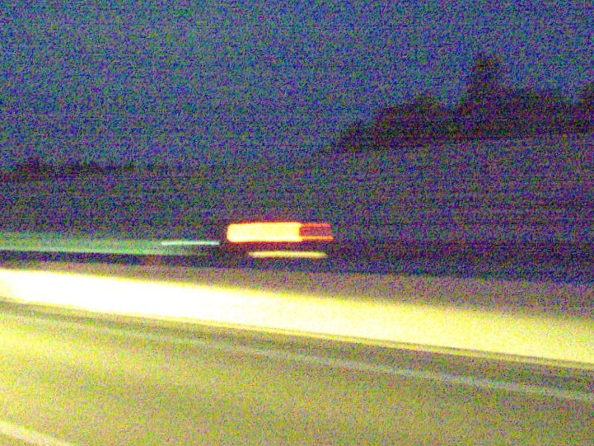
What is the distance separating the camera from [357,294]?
10270 mm

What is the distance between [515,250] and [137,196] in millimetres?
26007

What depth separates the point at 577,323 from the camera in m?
8.12

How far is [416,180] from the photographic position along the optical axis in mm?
33644

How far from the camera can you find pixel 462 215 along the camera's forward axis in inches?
1262

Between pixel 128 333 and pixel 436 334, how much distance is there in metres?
4.84

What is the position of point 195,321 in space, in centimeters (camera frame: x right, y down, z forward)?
(-150, 141, 1236)

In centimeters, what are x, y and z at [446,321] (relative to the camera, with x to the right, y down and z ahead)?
(172, 109, 928)

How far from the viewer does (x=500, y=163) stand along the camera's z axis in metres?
30.7

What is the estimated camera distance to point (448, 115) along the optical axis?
6960cm

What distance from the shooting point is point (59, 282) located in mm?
15607

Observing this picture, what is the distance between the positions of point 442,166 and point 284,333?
2277cm

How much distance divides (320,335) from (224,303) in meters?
2.07

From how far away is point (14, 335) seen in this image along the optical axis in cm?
1208

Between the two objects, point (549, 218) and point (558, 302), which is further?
point (549, 218)

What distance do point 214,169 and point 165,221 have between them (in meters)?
5.31

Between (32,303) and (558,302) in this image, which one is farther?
(32,303)

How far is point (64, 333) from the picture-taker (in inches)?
472

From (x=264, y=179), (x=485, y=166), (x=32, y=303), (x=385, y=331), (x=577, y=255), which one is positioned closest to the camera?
(x=385, y=331)

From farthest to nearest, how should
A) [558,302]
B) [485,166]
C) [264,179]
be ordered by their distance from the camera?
[264,179], [485,166], [558,302]

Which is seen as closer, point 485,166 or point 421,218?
point 485,166

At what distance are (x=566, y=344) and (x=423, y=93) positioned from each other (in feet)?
209

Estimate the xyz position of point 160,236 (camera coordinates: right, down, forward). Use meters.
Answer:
(-7.56, 0.72, 46.52)
